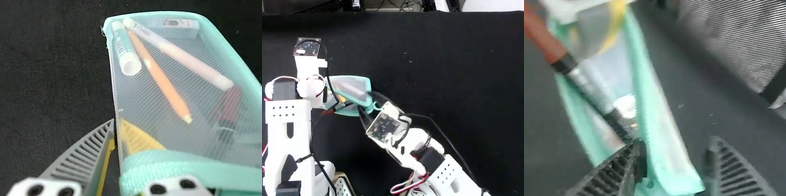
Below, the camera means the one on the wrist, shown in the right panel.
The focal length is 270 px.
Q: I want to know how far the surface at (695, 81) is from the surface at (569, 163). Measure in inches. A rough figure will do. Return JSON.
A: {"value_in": 9}
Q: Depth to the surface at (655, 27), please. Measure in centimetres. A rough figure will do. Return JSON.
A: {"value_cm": 49}
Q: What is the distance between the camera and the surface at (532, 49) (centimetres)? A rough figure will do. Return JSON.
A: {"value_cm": 35}
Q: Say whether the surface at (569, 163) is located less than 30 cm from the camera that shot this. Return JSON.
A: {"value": true}
